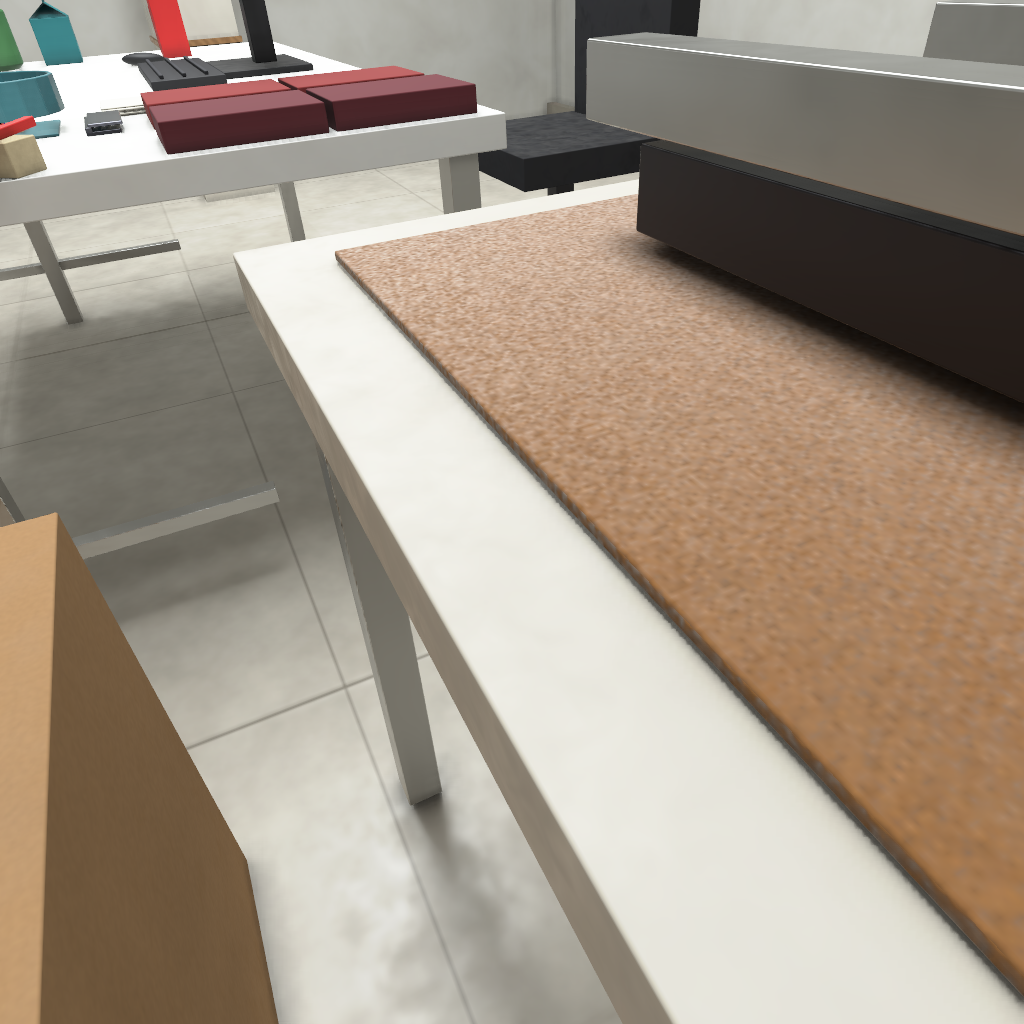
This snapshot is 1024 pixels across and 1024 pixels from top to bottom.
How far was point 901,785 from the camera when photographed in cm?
19.1

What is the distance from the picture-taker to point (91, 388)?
2.14 metres

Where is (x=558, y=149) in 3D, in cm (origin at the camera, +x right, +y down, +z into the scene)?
(12.2, -94.9, 189.0)

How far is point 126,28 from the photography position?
4101mm

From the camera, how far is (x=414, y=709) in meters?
0.92

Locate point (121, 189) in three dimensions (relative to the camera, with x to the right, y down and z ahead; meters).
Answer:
(-0.504, -0.417, 0.932)

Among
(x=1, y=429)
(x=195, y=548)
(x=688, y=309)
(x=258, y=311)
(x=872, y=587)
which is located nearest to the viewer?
(x=872, y=587)

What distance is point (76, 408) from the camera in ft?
6.71

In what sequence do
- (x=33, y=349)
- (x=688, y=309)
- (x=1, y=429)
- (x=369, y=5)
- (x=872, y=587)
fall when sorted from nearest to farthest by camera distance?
(x=872, y=587)
(x=688, y=309)
(x=1, y=429)
(x=33, y=349)
(x=369, y=5)

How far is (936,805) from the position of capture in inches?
7.33

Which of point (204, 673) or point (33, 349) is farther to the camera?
point (33, 349)

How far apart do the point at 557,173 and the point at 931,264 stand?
172.7 cm

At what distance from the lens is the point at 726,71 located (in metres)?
0.39

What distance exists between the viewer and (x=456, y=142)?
1084 mm

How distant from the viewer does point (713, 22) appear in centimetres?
380.2

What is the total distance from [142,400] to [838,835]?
2.23 metres

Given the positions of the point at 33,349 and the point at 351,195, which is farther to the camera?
the point at 351,195

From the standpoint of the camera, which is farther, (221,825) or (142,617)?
(142,617)

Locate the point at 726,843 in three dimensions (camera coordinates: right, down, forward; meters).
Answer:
(0.056, 0.087, 0.190)

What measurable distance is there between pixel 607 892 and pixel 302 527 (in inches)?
57.54

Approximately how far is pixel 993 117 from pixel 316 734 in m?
1.11

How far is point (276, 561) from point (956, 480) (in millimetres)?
1359

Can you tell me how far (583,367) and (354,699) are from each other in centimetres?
93.6
